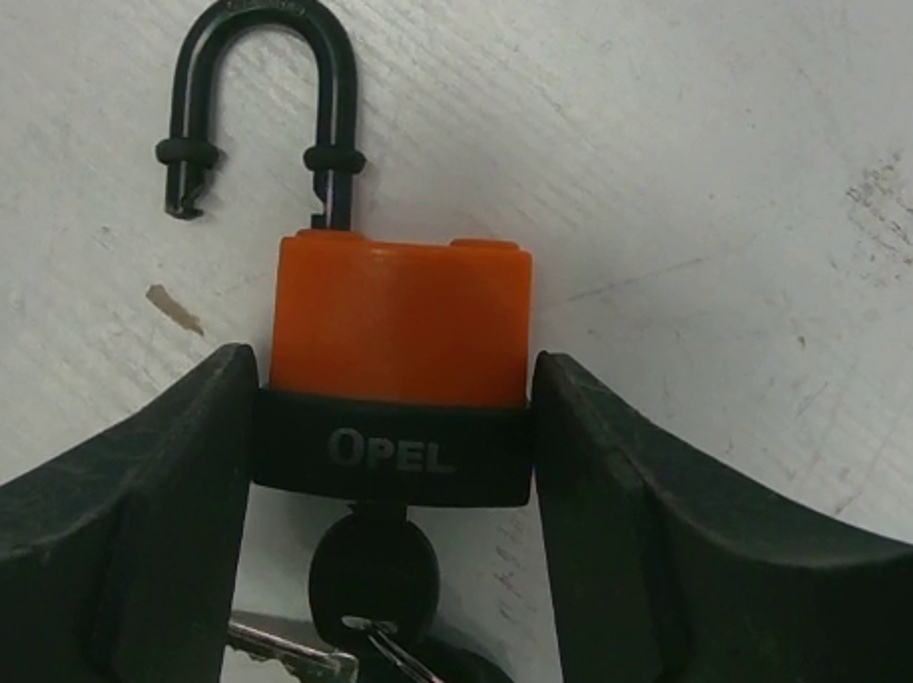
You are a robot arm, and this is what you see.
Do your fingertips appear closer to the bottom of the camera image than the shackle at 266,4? Yes.
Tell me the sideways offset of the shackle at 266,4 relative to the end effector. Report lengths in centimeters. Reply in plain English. The horizontal offset in the image from the tool tip to the shackle at 266,4 is 2.2 cm left.
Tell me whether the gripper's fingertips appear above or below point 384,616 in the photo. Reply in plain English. In the photo, the gripper's fingertips are above point 384,616.
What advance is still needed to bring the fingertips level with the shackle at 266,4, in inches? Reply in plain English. The axial distance from the jaws to the shackle at 266,4 is 1.8 in.
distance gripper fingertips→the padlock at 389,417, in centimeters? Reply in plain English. From the end effector fingertips to the padlock at 389,417 it is 1.6 cm.
